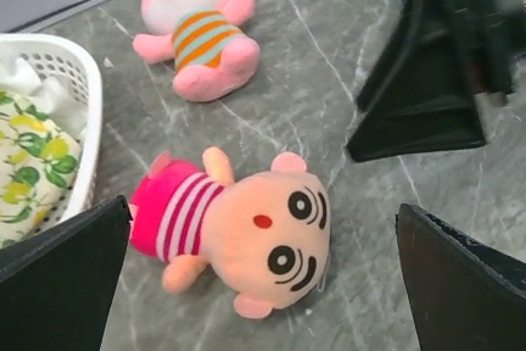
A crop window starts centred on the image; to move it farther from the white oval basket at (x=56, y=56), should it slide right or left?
Right.
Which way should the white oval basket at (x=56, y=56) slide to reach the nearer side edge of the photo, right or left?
Left.
